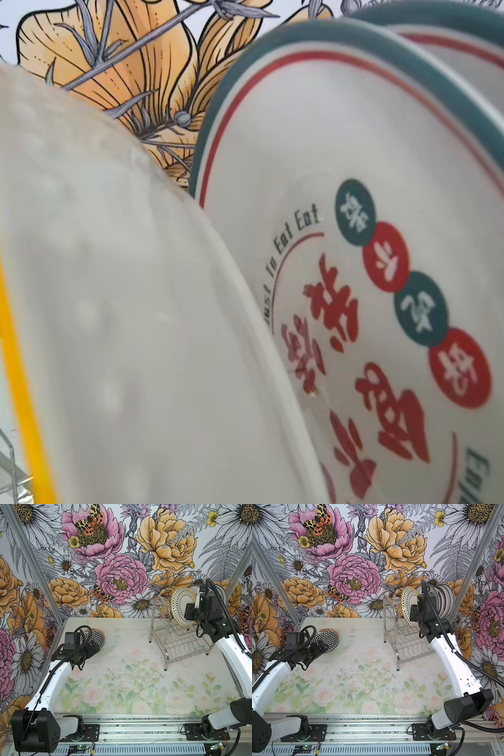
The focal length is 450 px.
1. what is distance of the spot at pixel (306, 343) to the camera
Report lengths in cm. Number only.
16.6
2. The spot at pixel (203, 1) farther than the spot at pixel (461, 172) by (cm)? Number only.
26.8
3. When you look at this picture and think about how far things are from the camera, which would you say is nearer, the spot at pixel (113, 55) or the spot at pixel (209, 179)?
spot at pixel (209, 179)
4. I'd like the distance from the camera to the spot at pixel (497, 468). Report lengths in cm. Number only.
9.9
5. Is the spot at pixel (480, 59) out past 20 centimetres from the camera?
No
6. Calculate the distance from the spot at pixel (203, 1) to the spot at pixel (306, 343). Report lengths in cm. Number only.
28.6
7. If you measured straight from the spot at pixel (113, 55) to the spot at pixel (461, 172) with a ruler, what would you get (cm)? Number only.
35.0
